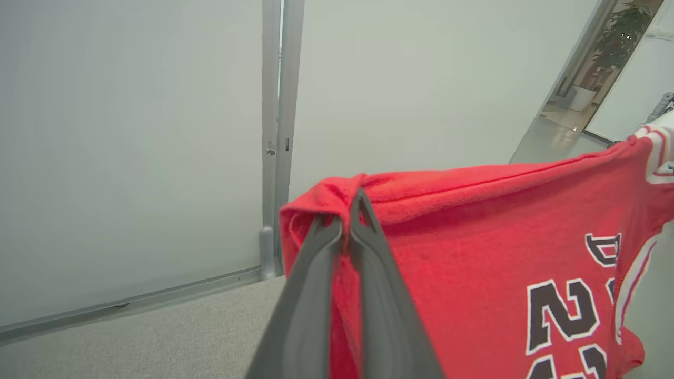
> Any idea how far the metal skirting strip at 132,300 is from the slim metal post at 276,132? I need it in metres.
0.601 m.
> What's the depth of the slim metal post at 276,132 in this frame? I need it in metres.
0.585 m.
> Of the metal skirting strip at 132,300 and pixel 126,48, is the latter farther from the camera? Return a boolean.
False
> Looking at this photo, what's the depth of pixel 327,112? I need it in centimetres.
61.4 cm.
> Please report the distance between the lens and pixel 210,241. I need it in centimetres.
67.1 cm.
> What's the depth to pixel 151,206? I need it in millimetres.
551 mm.
